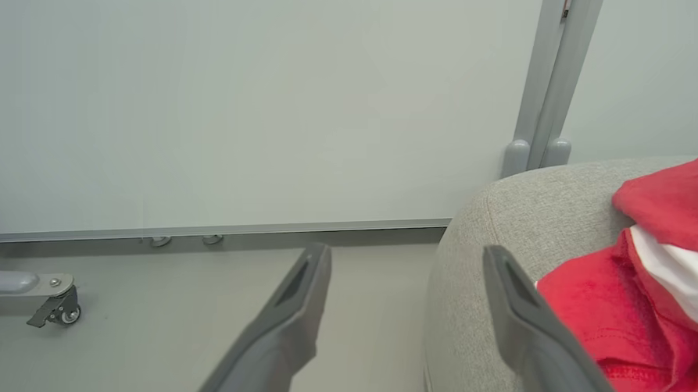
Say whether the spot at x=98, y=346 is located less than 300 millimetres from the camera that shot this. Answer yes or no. No
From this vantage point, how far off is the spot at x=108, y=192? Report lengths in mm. Approximately 671 millimetres.
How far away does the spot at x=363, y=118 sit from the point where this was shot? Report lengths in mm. It's about 581 millimetres away.
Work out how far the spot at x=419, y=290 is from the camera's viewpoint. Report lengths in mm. 647 millimetres from the camera.
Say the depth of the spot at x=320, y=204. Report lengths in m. Around 0.674 metres.
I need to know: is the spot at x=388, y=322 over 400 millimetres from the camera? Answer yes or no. Yes
